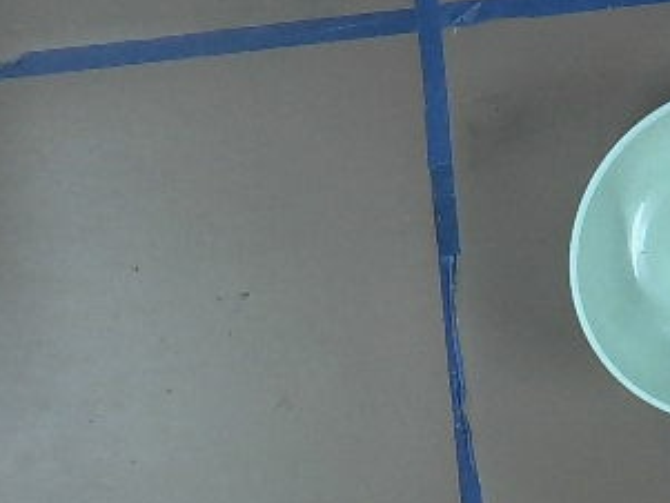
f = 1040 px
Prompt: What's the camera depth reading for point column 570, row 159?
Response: 45.3cm

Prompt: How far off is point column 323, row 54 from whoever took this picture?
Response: 45.6cm

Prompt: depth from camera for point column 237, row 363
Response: 47.8cm

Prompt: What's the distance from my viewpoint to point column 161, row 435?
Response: 48.5cm

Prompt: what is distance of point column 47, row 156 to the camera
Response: 47.3cm

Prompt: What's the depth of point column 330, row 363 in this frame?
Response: 47.4cm

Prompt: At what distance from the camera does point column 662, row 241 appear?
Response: 45.1cm

